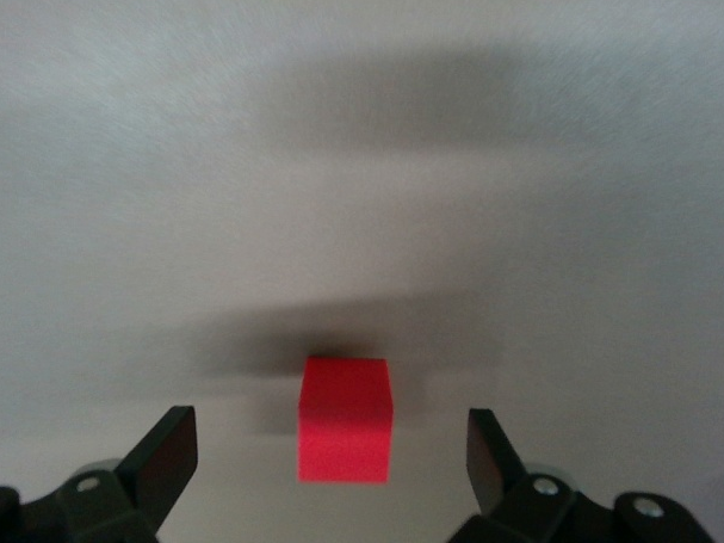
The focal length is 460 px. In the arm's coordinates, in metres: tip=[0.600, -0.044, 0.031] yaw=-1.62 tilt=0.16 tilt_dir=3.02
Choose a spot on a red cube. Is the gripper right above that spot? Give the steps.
Red cube: pixel (346, 399)
Where the gripper would land: (330, 436)
Error right in the image: about 0.006 m
Error up in the image: about 0.011 m
Image right, in the arm's axes = (cos(yaw), sin(yaw)) = (cos(-1.62), sin(-1.62)) = (-0.049, -0.999)
Image up, in the arm's axes = (-sin(yaw), cos(yaw)) = (0.999, -0.049)
Move = error right * image right + error up * image up = 0.006 * (-0.049, -0.999) + 0.011 * (0.999, -0.049) = (0.011, -0.007) m
New position = tip + move = (0.600, -0.044) + (0.011, -0.007) = (0.611, -0.051) m
Length of the move = sqrt(0.011^2 + (-0.007)^2) = 0.013 m
Lined up (within 0.02 m)? 0.013 < 0.02, so yes
